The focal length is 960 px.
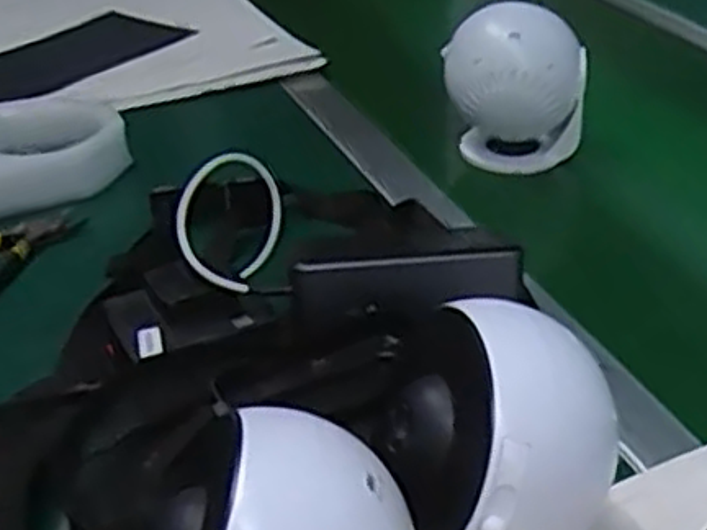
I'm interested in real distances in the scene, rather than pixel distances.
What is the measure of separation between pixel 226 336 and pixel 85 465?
0.09 metres

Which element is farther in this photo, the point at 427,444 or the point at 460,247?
the point at 460,247

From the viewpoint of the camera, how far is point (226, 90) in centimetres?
88.5

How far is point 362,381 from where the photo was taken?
483 millimetres

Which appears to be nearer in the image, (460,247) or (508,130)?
(460,247)

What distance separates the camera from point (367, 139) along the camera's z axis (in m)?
0.95

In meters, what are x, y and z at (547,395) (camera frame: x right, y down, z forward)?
(0.071, 0.048, 0.350)

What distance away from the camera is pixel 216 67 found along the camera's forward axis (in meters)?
0.96

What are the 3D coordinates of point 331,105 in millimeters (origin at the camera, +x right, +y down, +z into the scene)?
(-20, -156, 949)

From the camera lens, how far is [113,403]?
49.8 centimetres

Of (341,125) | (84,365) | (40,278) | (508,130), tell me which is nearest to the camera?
(84,365)

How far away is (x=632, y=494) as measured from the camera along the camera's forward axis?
1.487 ft

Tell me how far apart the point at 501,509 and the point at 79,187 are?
1.551ft

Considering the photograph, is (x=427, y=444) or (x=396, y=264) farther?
(x=396, y=264)

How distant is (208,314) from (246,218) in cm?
15.2

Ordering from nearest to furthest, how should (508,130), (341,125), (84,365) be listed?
(84,365)
(508,130)
(341,125)

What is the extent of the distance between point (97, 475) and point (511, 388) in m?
0.22

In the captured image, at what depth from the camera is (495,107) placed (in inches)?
28.44

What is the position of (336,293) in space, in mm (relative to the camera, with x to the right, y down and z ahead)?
(-8, 15, 520)

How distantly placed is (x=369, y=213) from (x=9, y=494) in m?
0.29

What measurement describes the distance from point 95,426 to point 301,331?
0.11 metres

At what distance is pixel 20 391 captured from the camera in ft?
1.68

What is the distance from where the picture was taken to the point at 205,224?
668 millimetres
